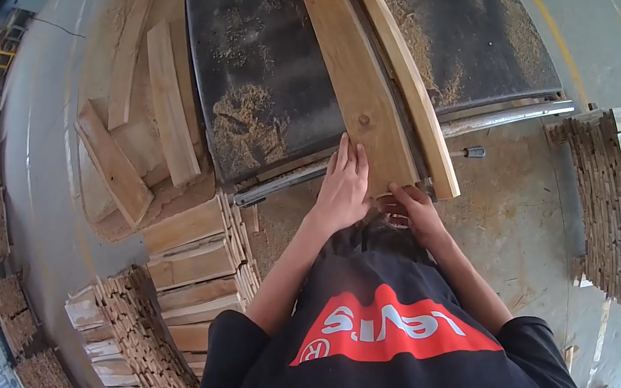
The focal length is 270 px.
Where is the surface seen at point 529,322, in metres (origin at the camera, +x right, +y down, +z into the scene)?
(0.320, 0.182, 0.270)

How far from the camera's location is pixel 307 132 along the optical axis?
55.4 centimetres

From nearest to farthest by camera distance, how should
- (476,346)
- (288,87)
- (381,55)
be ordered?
(476,346) → (381,55) → (288,87)

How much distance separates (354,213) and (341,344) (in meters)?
0.265

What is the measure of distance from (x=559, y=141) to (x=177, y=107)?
1.773 m

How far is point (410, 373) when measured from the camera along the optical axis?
0.550 feet

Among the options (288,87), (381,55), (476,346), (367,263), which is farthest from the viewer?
(288,87)

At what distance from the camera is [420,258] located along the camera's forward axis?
0.457 metres

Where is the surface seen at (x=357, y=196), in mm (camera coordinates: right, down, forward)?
(78, 4, 452)

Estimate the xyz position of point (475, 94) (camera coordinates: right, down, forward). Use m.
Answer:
(0.345, -0.233, 0.484)

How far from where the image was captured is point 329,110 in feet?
1.777

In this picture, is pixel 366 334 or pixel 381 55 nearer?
pixel 366 334

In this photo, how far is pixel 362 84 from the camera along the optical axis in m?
0.501

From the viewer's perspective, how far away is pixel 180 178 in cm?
58.8

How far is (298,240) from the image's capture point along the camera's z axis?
1.451 feet

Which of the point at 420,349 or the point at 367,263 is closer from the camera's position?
the point at 420,349

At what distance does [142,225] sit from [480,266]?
1583 millimetres

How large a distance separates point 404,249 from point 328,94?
344 millimetres

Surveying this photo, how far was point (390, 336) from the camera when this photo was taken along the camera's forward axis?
222 millimetres

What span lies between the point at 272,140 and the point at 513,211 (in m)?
1.367

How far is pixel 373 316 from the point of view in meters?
0.266

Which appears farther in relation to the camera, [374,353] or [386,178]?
[386,178]

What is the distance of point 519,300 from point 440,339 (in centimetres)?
155.4
